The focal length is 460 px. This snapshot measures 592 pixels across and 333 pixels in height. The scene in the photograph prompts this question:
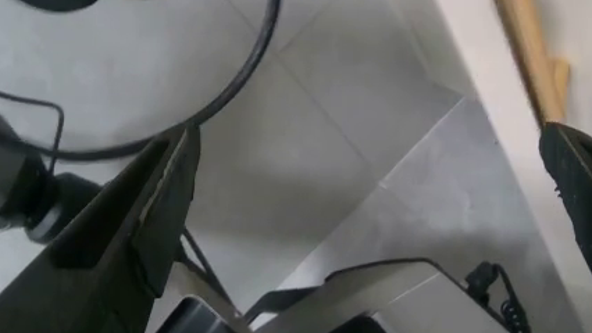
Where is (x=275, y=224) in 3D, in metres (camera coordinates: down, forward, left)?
(0.114, 0.918, 0.038)

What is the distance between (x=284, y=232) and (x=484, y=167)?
16.39 inches

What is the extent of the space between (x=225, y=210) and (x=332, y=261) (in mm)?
252

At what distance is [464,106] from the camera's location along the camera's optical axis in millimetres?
913

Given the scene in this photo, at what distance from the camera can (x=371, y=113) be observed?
0.866 metres

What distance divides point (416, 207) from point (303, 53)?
373 millimetres

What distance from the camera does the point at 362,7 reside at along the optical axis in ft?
2.415

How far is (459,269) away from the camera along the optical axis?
0.756 metres

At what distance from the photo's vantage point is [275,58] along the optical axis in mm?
727

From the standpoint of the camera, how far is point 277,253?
964 millimetres

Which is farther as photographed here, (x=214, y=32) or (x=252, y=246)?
(x=252, y=246)

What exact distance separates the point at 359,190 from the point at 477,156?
0.255 meters

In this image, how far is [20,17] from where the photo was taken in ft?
1.903

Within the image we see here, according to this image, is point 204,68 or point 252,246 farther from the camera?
point 252,246

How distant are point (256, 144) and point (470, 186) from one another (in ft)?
1.314

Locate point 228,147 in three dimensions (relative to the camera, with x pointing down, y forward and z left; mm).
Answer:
(-33, 782, 113)

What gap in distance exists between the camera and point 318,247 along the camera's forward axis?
0.993m

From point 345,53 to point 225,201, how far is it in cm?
34.3

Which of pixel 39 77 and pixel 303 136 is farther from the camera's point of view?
pixel 303 136

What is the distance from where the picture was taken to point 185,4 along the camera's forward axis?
24.63 inches

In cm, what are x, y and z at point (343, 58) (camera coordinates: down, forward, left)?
(-18.8, 77.6, -8.4)
